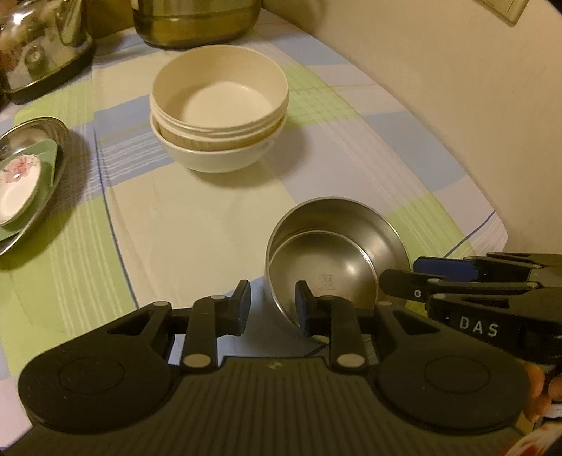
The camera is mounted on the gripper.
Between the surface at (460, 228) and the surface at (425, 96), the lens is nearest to the surface at (460, 228).
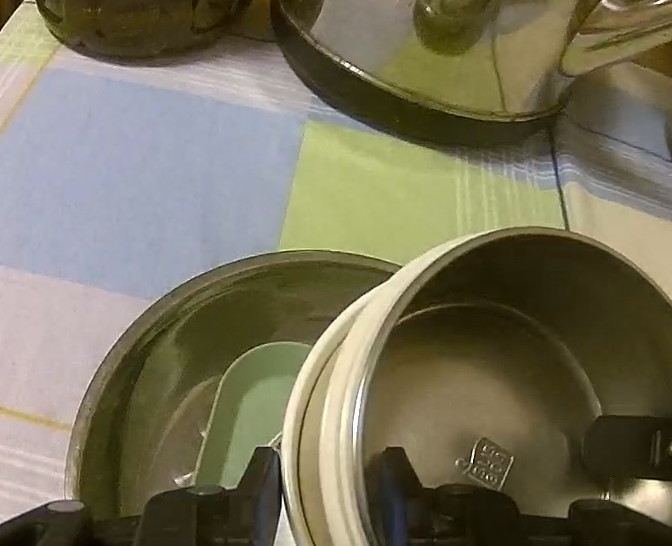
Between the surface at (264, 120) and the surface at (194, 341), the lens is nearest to the surface at (194, 341).
